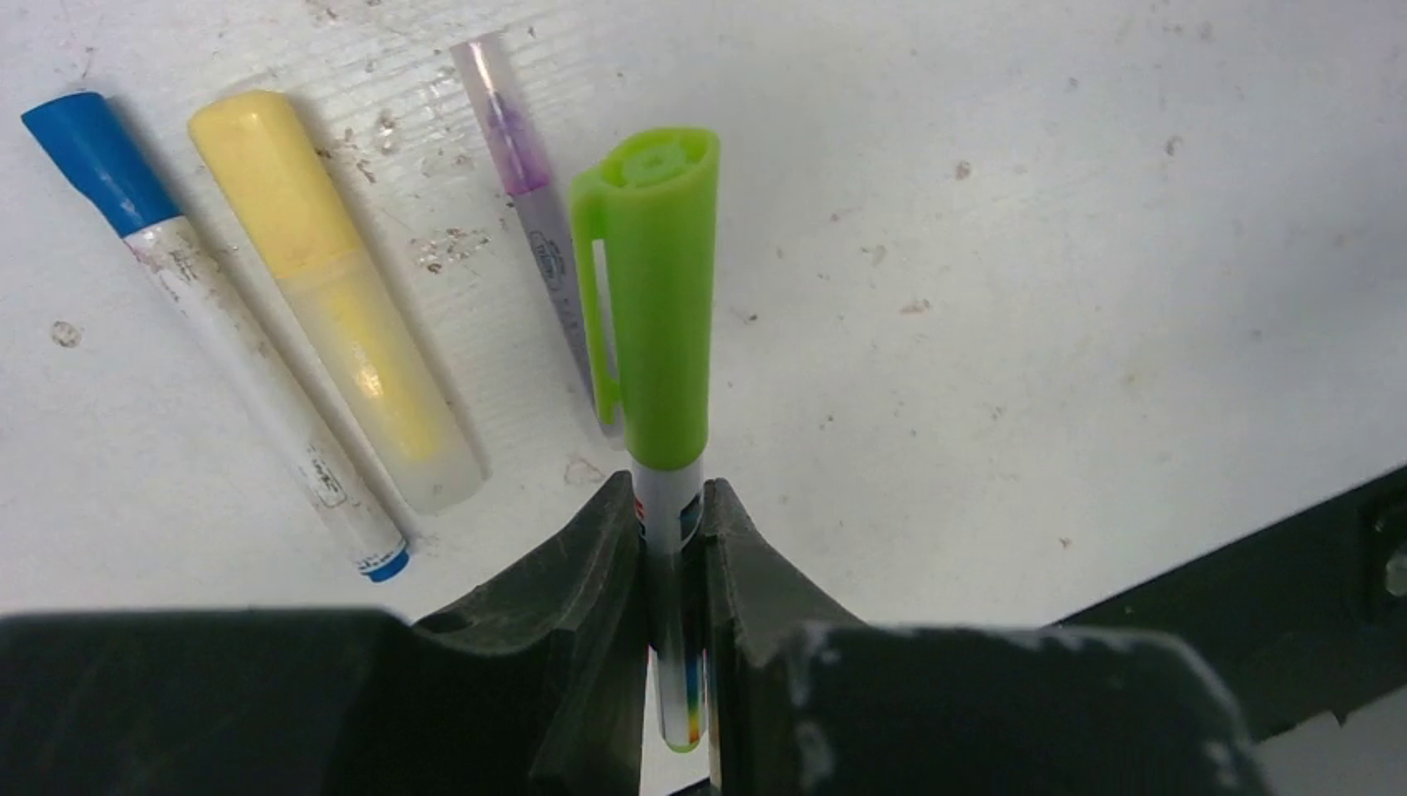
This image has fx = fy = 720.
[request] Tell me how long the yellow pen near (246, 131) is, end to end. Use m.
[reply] 0.120 metres
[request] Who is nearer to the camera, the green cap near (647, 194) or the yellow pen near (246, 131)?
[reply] the green cap
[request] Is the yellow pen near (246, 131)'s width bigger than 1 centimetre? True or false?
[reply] true
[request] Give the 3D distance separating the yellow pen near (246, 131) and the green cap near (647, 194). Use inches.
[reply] 6.0 inches
